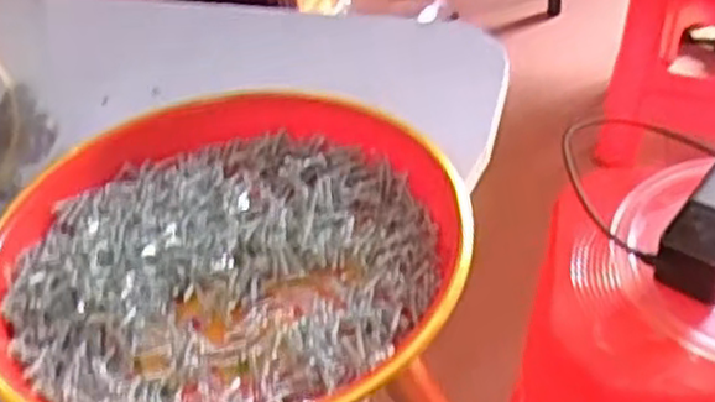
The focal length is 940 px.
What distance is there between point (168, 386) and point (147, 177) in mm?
132

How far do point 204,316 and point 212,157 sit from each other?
10.8cm

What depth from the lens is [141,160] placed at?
50.9 centimetres

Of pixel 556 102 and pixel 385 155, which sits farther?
pixel 556 102

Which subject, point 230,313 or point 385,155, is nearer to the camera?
point 230,313

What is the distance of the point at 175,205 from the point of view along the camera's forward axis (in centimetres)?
47.2

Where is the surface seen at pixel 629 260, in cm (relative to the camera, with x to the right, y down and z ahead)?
(21.1, 4.6, 71.8)

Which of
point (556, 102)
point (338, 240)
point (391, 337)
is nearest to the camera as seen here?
point (391, 337)

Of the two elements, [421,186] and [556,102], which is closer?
[421,186]

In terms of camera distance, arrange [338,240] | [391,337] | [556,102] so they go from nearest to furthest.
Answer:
[391,337], [338,240], [556,102]

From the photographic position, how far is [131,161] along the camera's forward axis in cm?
50.6

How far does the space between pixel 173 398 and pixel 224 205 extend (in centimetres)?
10.9

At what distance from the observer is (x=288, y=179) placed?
48.2 centimetres

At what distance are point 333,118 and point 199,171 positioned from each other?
76mm

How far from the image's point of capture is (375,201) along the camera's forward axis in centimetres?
46.9

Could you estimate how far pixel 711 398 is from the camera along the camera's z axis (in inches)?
25.81

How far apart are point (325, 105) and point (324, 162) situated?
4.2cm

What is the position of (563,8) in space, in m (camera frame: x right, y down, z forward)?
(0.446, -0.418, 1.984)

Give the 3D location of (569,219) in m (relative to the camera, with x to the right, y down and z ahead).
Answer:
(0.176, 0.015, 0.768)

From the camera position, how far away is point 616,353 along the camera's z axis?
2.280 ft

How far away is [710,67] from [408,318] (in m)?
1.530

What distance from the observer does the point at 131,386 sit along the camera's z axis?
399 millimetres

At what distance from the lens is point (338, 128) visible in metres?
0.507
